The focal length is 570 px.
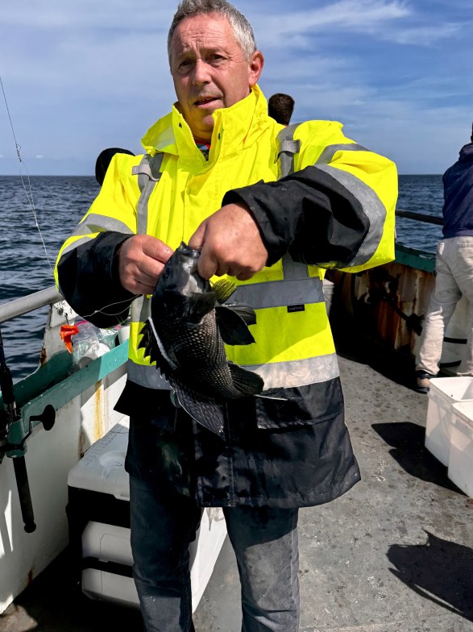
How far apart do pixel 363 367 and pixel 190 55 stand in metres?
5.33

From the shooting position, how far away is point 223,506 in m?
2.10

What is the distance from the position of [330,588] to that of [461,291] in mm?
3948

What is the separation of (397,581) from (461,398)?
6.80ft

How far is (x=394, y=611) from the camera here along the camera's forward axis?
10.6ft

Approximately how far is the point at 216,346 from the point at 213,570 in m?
2.31

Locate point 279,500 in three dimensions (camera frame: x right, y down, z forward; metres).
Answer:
(0.15, 0.66, 2.04)

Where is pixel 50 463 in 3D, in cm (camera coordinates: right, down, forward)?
(-116, 92, 349)

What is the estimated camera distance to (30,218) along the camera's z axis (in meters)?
35.9

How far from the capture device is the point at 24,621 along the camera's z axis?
3078 millimetres

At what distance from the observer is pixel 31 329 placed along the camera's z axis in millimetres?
13244

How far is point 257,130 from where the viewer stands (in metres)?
2.12

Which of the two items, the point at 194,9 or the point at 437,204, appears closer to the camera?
the point at 194,9

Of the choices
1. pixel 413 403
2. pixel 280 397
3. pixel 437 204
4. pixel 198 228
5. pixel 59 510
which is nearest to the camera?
pixel 198 228

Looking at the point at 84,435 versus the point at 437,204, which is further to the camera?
the point at 437,204

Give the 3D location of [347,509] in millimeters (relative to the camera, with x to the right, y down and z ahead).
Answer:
(805, 1400, 4161)

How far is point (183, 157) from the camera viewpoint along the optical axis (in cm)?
220

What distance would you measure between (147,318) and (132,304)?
604 millimetres

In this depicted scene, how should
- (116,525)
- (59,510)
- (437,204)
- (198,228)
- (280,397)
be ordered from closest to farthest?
(198,228) < (280,397) < (116,525) < (59,510) < (437,204)

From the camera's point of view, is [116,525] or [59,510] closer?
[116,525]

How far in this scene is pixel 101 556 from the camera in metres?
3.03

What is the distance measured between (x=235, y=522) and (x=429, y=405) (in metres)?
3.17

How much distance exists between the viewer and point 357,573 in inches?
139
